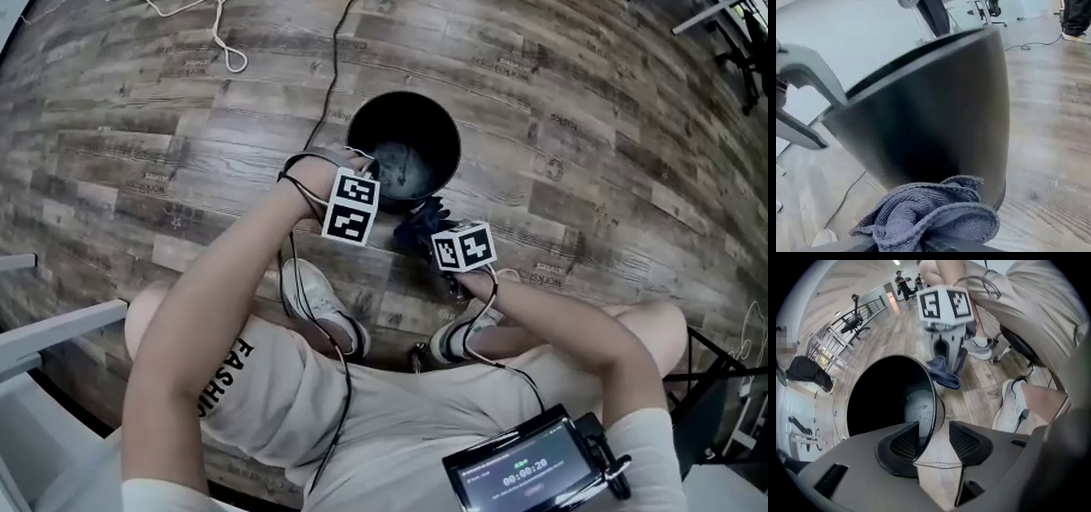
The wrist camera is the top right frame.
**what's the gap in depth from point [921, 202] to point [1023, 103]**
about 35.4 centimetres

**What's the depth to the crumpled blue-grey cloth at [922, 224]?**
about 7.3 centimetres

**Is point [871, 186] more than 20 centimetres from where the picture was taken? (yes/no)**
yes

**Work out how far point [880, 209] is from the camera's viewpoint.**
about 8.8 centimetres

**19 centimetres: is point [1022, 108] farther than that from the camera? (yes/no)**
yes

